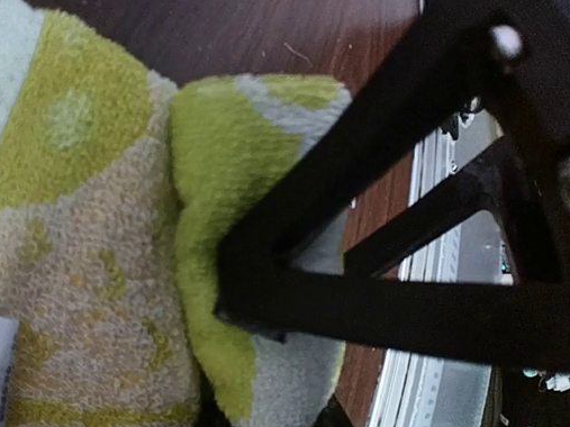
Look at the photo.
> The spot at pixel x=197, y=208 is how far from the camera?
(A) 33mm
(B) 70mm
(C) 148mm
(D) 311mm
(B) 70mm
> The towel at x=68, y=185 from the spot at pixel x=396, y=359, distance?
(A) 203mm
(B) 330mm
(A) 203mm
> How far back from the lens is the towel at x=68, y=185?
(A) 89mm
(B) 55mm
(B) 55mm
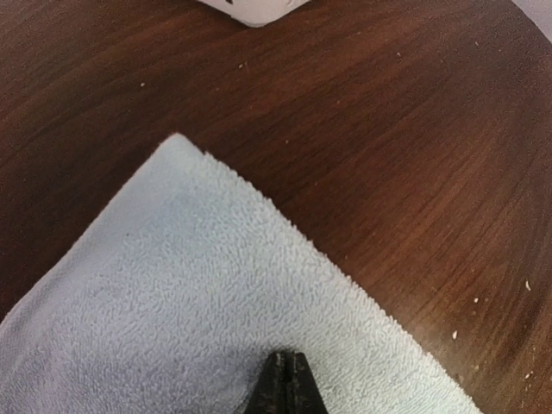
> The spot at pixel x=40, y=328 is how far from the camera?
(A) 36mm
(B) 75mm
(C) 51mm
(B) 75mm
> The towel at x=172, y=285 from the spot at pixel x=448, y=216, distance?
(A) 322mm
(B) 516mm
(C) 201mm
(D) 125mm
(D) 125mm
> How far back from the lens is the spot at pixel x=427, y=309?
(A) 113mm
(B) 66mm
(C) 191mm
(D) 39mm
(A) 113mm
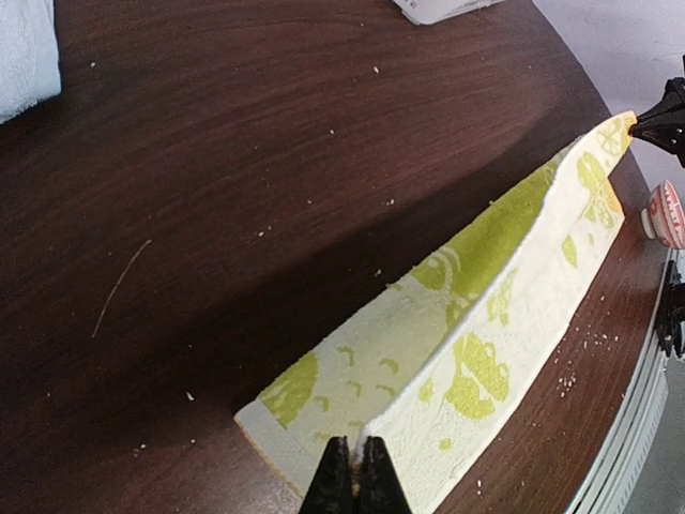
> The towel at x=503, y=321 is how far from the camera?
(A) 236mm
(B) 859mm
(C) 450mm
(A) 236mm
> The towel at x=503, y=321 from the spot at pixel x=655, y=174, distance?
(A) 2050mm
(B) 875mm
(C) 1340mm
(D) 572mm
(D) 572mm
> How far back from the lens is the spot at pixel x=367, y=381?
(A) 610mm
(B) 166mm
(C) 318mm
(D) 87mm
(B) 166mm
